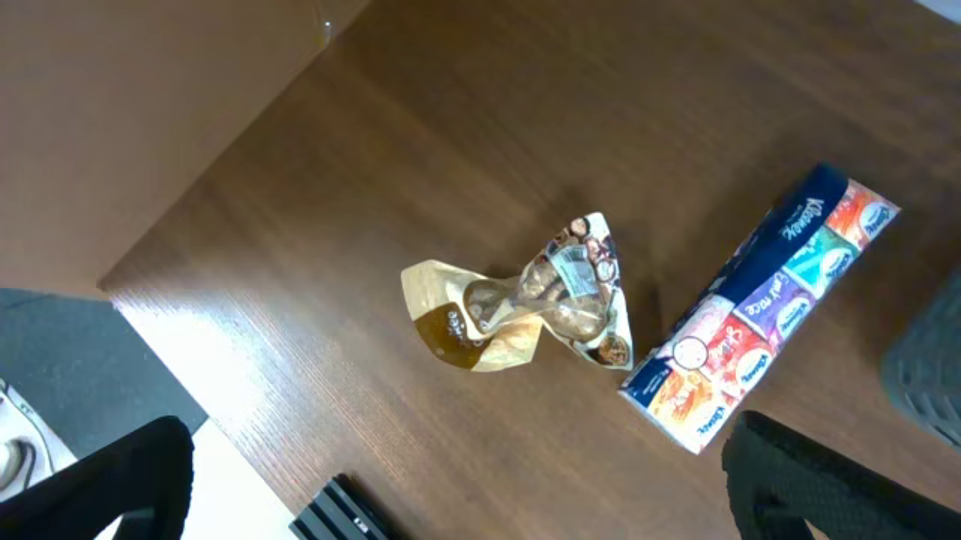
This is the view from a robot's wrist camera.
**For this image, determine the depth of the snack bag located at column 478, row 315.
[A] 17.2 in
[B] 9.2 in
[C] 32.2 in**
A

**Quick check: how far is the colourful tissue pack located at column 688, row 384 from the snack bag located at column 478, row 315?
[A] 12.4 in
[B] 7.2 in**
B

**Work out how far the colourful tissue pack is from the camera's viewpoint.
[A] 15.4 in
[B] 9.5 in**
A

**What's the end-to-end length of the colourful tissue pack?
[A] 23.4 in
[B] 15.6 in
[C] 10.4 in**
C

